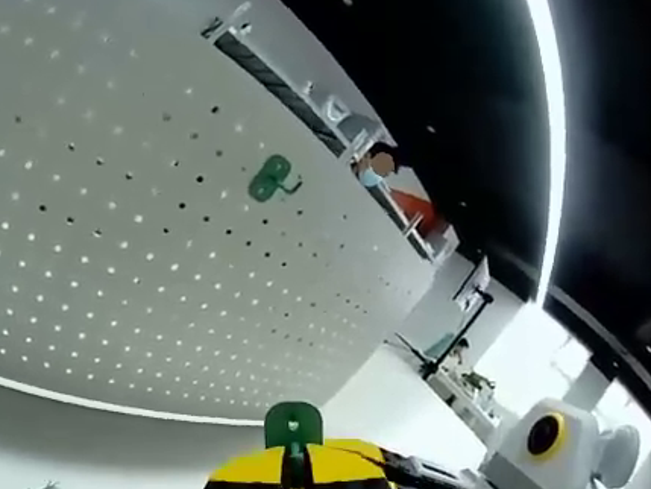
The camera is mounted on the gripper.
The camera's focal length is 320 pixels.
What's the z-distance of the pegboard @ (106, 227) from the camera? 20.7 cm
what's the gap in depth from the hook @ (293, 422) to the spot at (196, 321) 18.1 cm
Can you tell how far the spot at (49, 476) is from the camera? 14.5 cm
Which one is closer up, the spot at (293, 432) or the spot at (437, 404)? the spot at (293, 432)
